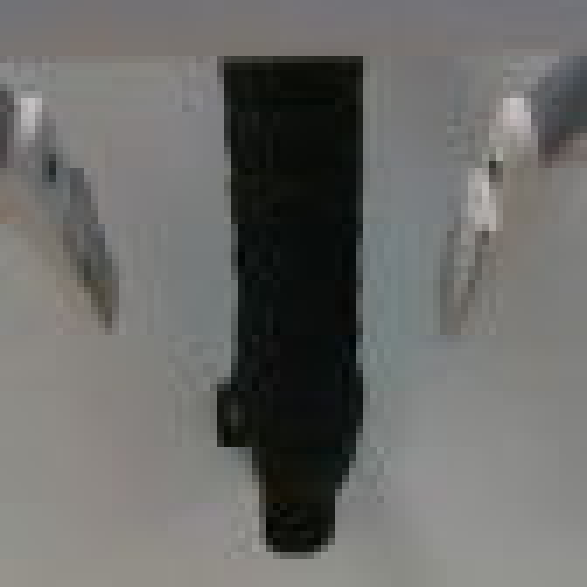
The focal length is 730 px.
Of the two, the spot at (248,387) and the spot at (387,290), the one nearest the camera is the spot at (248,387).
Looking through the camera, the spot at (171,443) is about 25 cm away.
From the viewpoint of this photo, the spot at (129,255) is 24 cm away.
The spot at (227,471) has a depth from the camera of 25 cm.
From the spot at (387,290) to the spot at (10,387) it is 13 cm.
